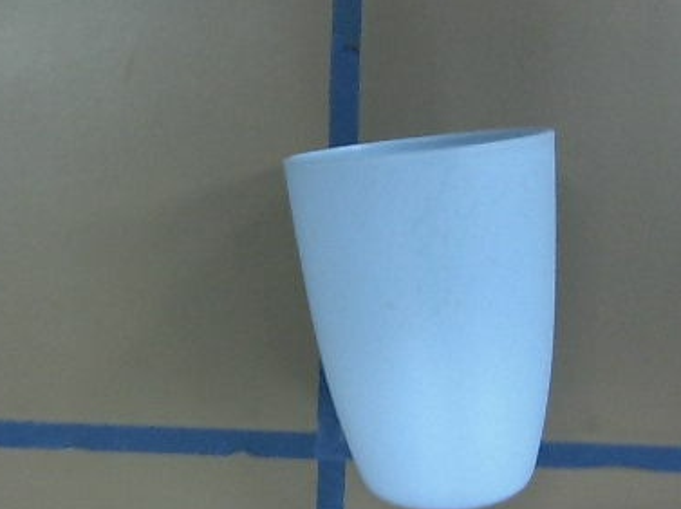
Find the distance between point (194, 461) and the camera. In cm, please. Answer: Estimated at 29 centimetres.
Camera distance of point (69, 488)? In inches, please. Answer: I'd say 11 inches.
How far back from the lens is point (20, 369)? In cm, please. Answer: The camera is 28 centimetres from point (20, 369).
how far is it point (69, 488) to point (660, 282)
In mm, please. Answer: roughly 218 millimetres
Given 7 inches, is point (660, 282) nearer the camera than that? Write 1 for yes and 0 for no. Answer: 0
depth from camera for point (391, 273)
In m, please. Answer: About 0.23 metres.
